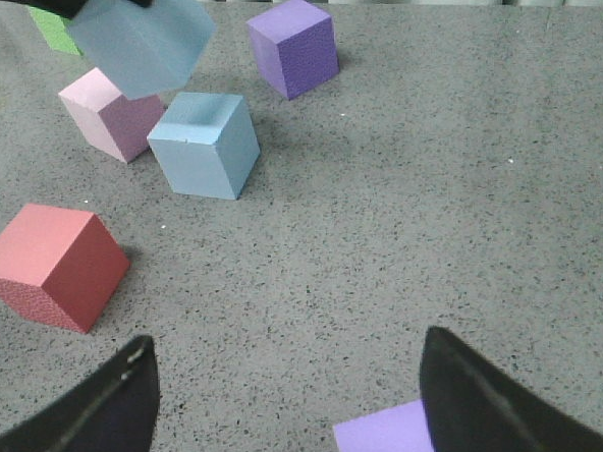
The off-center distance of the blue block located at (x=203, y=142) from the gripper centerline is 0.067 m left.
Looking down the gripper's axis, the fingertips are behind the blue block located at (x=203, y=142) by 0.270 m.
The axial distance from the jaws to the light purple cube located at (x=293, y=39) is 0.383 m.
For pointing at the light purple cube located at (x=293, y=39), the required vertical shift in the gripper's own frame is up.
